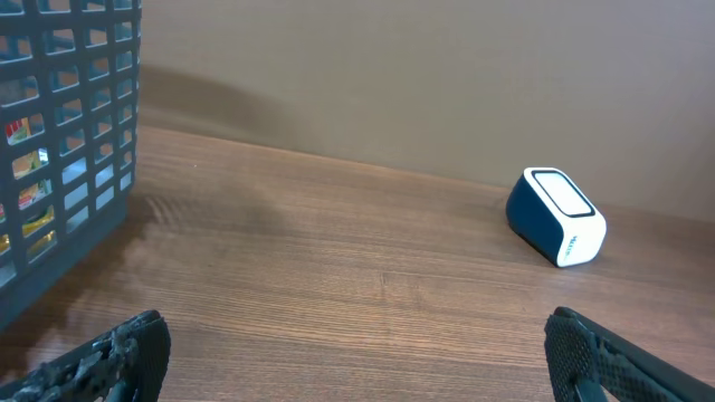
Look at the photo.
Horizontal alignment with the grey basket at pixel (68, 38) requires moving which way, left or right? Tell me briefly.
The grey basket at pixel (68, 38)? left.

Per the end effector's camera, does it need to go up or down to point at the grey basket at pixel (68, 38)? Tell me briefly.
Needs to go up.

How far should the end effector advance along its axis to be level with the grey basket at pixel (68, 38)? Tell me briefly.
Approx. 7.7 inches.

